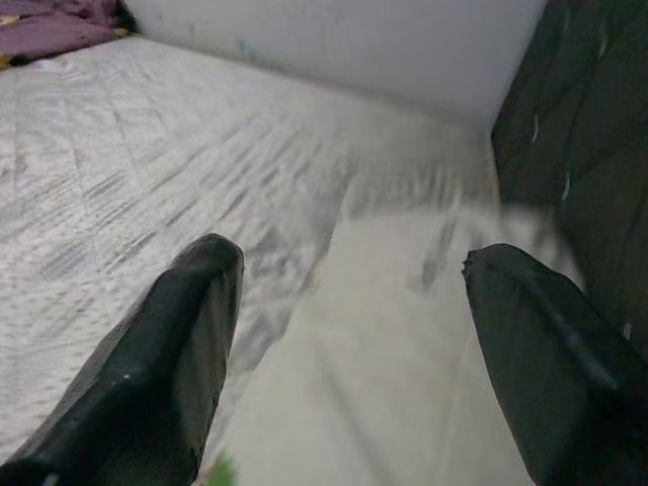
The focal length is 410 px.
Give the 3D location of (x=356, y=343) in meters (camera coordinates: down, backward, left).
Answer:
(0.091, -0.359, -0.028)

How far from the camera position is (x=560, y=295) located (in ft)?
0.239

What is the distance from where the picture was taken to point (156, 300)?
0.067 meters

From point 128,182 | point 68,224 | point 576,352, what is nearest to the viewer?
point 576,352

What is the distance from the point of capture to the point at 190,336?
64mm

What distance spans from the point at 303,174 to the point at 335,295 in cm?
46.2

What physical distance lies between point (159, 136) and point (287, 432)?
2.467 feet

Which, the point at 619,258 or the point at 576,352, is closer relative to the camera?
the point at 576,352

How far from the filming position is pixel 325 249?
683 millimetres

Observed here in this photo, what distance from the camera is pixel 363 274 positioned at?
17.51 inches

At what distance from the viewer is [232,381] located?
18.72 inches

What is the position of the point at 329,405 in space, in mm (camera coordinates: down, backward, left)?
(128, -316, -4)

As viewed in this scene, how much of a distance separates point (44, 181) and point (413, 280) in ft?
2.142

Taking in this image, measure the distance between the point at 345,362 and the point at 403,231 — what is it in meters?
0.213

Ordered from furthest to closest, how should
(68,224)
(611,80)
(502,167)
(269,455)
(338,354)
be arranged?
(502,167), (68,224), (611,80), (338,354), (269,455)

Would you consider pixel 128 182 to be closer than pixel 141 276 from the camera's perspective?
No

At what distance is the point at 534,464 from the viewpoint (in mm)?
74

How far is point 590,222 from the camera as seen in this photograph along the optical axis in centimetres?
48.3

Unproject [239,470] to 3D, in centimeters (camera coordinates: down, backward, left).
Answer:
(17.2, -30.6, 6.4)

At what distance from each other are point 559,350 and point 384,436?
0.829 feet

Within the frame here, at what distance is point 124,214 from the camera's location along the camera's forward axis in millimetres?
666

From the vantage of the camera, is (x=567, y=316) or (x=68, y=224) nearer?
(x=567, y=316)

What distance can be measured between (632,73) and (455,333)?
0.403 metres
